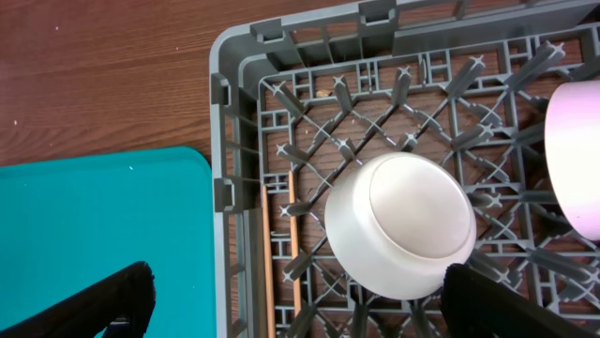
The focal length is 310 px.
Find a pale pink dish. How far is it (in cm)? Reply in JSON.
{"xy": [574, 151], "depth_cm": 19.0}
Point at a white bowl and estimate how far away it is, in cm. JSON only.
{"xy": [398, 225], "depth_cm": 21.0}
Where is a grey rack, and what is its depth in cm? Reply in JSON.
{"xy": [226, 94], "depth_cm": 28.8}
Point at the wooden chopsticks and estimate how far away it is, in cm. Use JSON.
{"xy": [294, 242], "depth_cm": 31.3}
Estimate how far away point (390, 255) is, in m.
0.204
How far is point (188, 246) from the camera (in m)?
0.370
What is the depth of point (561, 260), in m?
0.232
